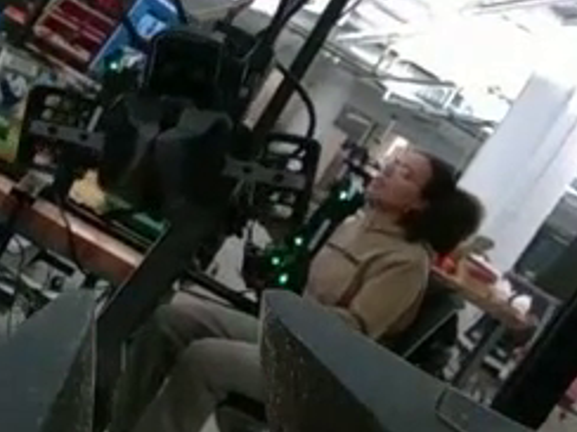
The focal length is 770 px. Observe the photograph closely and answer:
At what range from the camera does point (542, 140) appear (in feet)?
16.846

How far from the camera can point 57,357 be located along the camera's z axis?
78 mm

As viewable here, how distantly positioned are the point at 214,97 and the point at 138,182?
0.084 metres

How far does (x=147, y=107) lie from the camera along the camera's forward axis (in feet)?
1.543

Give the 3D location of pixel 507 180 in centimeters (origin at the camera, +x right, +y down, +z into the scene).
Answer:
(131.8, -22.7, 517.3)

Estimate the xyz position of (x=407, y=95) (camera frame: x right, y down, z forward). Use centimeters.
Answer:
(78.6, -83.5, 555.7)

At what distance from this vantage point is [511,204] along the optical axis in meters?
5.161

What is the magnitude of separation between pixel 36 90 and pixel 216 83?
11.6cm

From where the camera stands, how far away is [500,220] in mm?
5169

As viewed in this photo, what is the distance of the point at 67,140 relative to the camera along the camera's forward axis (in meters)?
0.469

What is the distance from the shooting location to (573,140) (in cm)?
508.9

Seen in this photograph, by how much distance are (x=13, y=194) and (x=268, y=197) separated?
1352 mm

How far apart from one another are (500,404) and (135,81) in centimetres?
49.9

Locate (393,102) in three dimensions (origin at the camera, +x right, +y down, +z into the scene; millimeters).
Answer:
(696, -792, 5583)

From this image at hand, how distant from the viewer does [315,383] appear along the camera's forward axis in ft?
0.280

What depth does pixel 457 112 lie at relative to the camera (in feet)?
18.029

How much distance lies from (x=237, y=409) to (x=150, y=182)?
199.5 cm
